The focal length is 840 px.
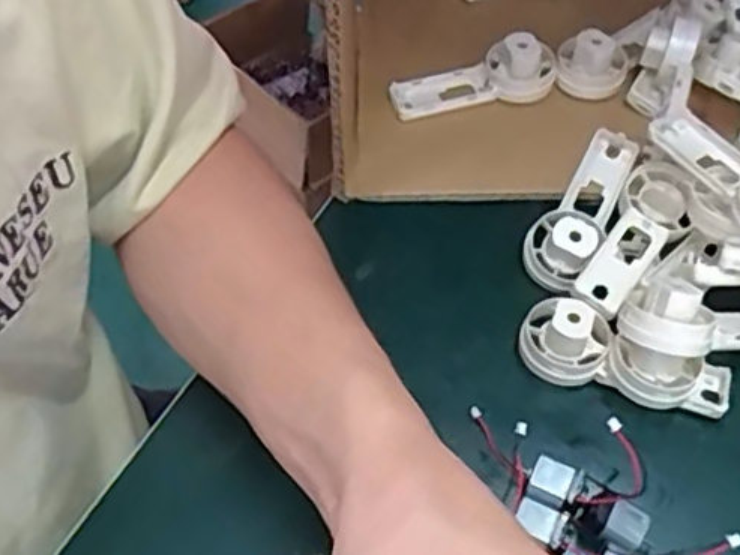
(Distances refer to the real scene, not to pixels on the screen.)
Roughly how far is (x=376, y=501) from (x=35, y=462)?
0.186 metres

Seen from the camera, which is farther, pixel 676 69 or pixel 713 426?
pixel 676 69

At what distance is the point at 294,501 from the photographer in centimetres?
34.7

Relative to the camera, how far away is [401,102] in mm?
464

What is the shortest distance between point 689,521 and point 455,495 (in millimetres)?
155

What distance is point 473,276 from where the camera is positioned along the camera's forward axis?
42.0cm

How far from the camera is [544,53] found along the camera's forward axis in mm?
472

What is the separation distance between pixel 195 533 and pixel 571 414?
0.167 meters

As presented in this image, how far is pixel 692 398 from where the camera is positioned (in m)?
0.372

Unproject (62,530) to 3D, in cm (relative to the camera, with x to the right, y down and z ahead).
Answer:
(-13.8, 11.3, 37.9)

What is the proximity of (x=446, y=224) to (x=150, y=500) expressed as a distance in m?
0.198

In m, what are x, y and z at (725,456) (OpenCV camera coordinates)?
(0.154, 0.077, 0.361)

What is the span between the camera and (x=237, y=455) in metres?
0.355

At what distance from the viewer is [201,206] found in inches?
14.09

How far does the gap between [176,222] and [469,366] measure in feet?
0.481

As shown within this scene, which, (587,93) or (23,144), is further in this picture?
(587,93)

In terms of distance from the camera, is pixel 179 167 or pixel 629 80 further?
pixel 629 80

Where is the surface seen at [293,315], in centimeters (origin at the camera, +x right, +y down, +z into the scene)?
(-2.8, 1.4, 30.9)

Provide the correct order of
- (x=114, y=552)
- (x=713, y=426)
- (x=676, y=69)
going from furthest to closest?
(x=676, y=69)
(x=713, y=426)
(x=114, y=552)

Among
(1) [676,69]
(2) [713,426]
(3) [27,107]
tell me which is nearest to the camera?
(3) [27,107]

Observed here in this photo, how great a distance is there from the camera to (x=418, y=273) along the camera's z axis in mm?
422

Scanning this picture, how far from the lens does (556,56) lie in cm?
47.1
